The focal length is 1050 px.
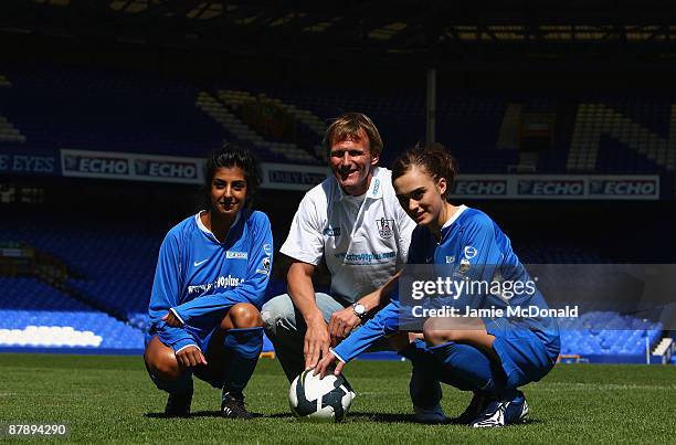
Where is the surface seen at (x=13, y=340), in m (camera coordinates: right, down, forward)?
(-7.66, 2.79, 24.88)

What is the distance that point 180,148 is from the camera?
28969mm

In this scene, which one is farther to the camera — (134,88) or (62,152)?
(134,88)

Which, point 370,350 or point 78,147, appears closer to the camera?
point 370,350

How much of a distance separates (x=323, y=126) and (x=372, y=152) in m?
25.9

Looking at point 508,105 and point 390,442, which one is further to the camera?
point 508,105

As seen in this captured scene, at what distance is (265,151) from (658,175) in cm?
1108

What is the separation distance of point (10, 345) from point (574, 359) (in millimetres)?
13220

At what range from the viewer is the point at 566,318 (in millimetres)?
26797

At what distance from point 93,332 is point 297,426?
70.3 ft

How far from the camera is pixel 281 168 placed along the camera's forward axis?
28922 mm

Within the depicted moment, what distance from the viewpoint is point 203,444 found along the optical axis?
4.43 meters

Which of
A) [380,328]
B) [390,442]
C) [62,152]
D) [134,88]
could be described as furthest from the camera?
[134,88]

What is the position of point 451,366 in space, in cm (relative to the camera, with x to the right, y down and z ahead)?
(57, 73, 533)

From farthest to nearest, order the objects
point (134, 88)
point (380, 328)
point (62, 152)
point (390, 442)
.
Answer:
point (134, 88)
point (62, 152)
point (380, 328)
point (390, 442)

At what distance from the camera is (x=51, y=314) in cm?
2566

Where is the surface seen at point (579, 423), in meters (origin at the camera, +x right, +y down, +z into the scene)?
(1.33, 1.10, 5.79)

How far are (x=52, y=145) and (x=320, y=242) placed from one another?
22.7 meters

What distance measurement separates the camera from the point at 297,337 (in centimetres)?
621

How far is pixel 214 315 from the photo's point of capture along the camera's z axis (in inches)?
230

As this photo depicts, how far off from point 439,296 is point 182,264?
5.03ft

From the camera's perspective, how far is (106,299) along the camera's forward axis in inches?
1094

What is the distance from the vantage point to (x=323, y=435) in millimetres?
4770
